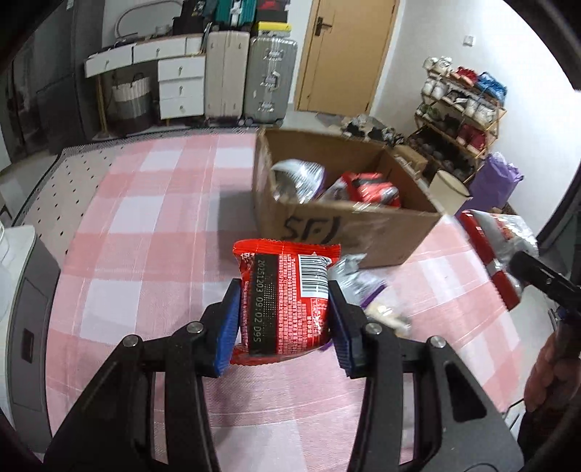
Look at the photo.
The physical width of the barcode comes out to 15 mm.
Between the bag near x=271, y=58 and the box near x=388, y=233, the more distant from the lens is the bag.
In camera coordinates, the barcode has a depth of 117 mm.
